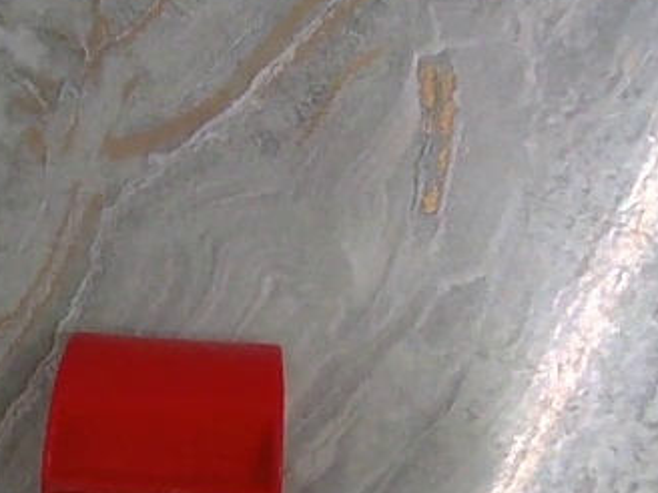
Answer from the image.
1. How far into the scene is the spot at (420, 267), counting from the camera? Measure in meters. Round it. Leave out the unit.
0.13
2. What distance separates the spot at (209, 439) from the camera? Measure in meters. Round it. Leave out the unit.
0.10
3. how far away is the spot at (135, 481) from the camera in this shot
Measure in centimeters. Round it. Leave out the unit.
10
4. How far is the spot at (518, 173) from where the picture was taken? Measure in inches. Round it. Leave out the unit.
5
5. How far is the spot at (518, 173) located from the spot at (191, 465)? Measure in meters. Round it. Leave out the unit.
0.07
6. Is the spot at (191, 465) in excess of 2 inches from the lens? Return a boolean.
True
